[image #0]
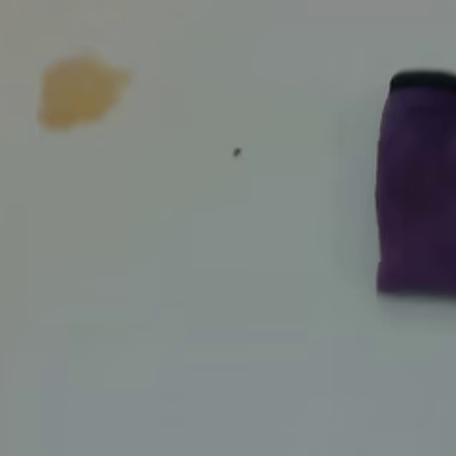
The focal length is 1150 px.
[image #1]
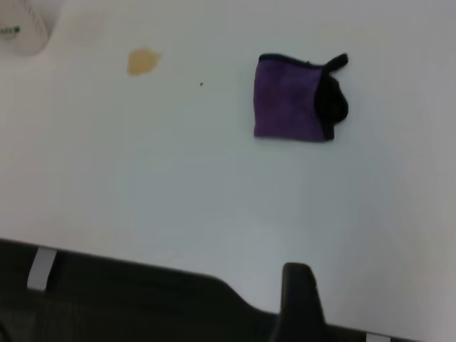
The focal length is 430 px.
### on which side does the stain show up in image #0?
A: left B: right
A: left

